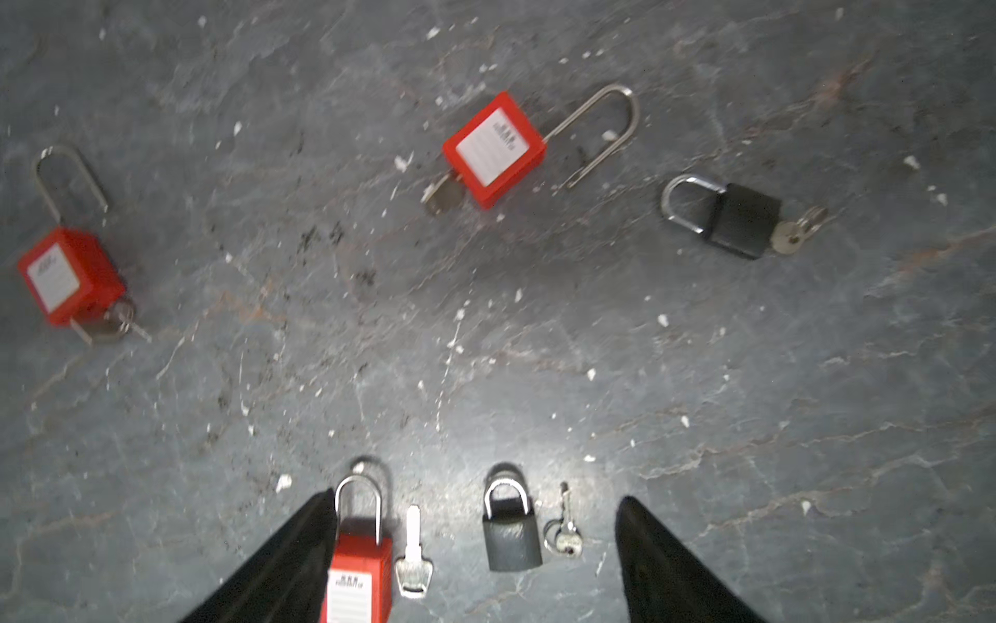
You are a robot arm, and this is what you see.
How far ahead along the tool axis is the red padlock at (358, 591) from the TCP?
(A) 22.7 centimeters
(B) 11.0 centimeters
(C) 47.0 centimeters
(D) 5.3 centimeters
(D)
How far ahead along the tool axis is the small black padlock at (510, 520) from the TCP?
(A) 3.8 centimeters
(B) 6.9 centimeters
(B)
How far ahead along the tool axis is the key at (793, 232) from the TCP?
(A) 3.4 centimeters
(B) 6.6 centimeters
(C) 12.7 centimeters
(C)
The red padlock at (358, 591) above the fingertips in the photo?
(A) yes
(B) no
(B)
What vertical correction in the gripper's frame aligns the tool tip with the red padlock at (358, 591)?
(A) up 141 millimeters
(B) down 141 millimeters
(B)
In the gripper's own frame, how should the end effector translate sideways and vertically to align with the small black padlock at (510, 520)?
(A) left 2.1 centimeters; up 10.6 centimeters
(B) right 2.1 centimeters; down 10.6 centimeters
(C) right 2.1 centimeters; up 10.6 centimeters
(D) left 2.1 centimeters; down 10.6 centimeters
(B)
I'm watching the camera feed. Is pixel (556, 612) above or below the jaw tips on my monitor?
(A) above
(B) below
(B)
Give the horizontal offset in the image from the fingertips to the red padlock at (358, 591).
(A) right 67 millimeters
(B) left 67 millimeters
(B)
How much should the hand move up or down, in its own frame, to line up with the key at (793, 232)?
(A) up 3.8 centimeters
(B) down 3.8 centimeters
(A)
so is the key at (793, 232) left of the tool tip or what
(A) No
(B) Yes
(A)
